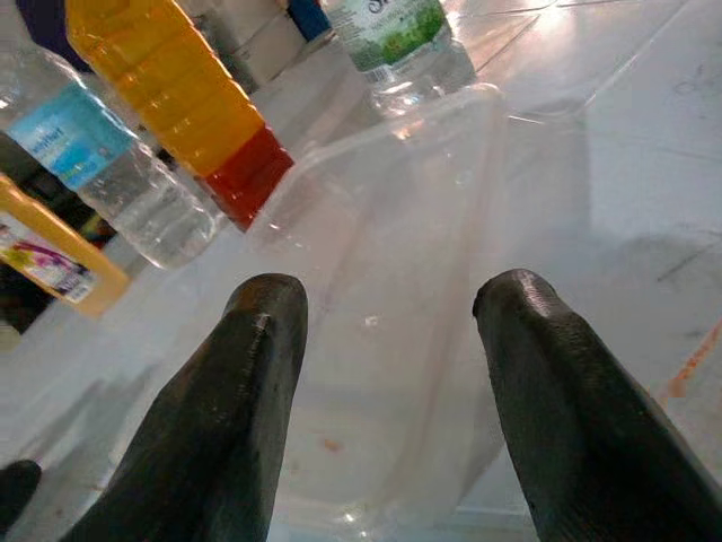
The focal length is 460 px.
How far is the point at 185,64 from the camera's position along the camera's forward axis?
0.815 feet

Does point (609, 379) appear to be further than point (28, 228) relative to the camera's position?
No

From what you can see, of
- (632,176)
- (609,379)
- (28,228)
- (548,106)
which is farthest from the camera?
(28,228)

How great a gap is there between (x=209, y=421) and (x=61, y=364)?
0.398 meters

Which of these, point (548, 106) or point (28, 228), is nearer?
point (548, 106)

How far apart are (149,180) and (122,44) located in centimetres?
12.2

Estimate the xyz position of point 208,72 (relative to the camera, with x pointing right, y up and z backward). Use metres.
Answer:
(-0.086, 0.108, -0.253)

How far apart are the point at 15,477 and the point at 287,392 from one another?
0.217m

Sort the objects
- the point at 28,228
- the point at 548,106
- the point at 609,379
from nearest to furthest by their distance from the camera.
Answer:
1. the point at 609,379
2. the point at 548,106
3. the point at 28,228

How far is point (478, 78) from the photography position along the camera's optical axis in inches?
11.75

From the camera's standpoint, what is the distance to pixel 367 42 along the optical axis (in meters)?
0.253

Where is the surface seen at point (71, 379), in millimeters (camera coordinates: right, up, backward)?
(-215, -84, -335)

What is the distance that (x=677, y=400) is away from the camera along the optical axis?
101 millimetres

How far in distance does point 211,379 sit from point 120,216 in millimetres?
327

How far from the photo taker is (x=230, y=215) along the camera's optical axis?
29.4cm

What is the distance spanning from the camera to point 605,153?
0.175 m

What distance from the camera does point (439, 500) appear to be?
0.113 metres

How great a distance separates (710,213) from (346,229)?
0.150m

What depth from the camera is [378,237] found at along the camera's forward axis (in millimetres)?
216

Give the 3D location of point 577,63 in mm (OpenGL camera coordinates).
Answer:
(113, 106, -238)

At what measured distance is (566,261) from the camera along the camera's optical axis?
0.147 metres

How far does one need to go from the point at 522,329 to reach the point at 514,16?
0.340 meters
